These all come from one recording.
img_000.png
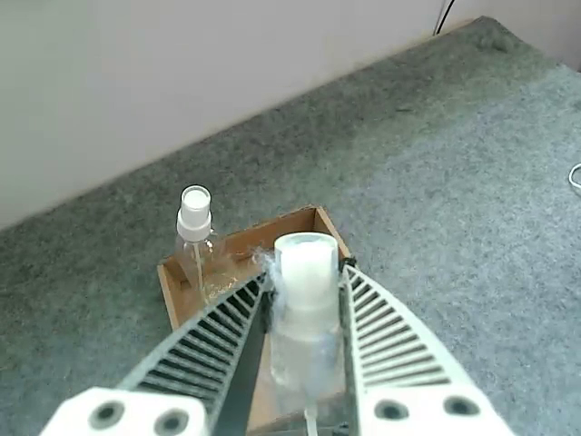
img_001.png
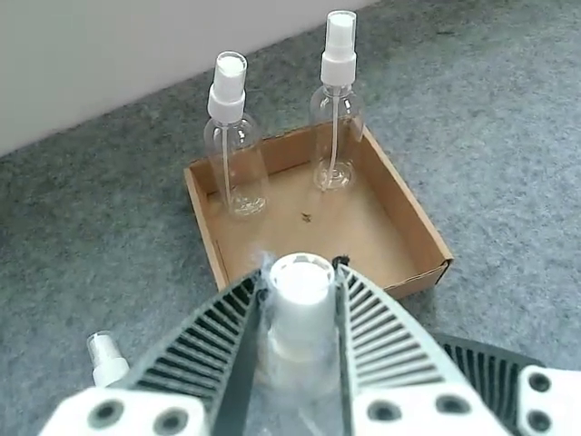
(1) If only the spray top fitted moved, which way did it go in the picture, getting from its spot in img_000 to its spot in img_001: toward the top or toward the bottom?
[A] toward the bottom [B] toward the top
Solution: B
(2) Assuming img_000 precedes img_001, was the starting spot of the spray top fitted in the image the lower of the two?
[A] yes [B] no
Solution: A
